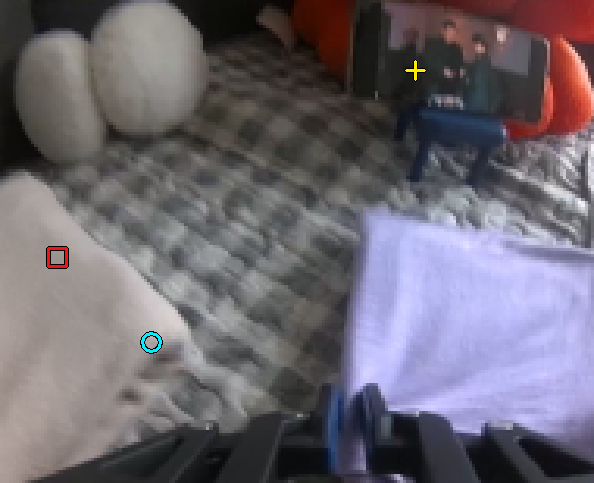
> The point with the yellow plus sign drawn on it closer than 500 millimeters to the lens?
yep
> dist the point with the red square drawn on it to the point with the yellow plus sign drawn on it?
~249 millimeters
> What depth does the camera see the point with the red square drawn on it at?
~169 millimeters
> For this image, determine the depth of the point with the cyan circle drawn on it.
~152 millimeters
